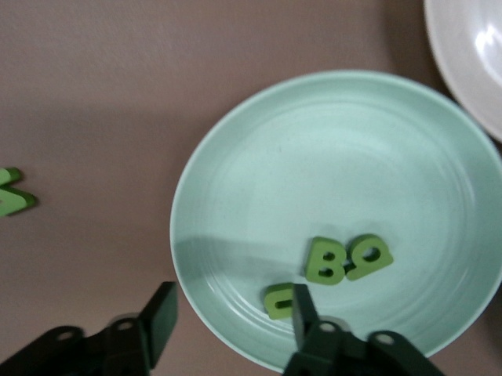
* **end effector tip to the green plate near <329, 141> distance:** 4.3 in
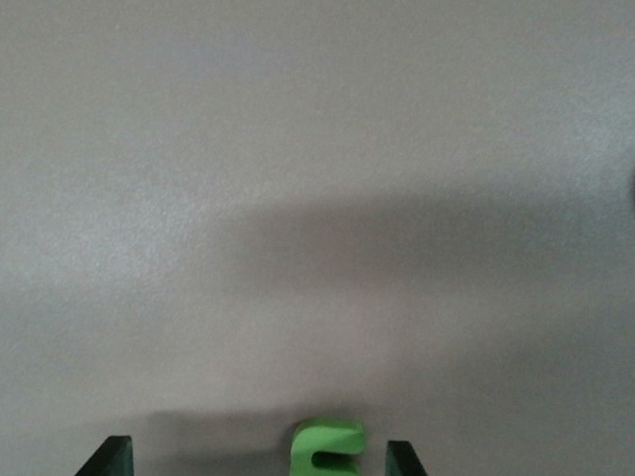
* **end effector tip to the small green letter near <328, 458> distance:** 0.9 in
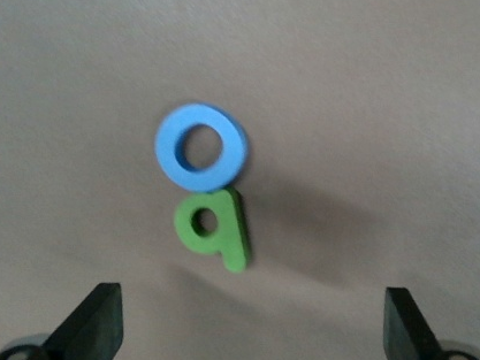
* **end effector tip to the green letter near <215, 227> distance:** 1.3 in
